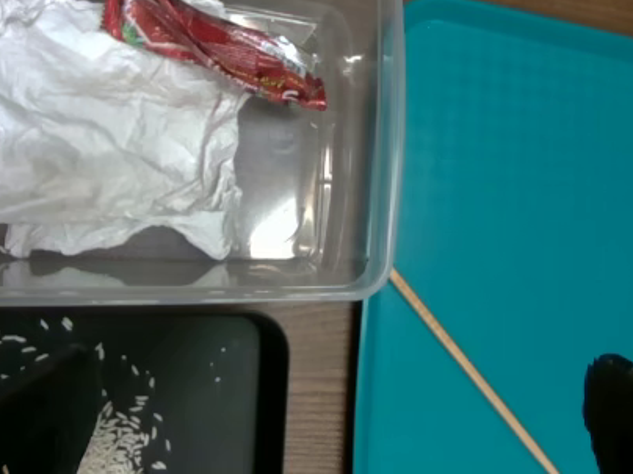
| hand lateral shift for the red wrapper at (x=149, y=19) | 4.3 inches to the left |
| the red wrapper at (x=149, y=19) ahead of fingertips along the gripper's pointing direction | 8.9 inches |
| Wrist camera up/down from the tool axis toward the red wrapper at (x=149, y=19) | up |
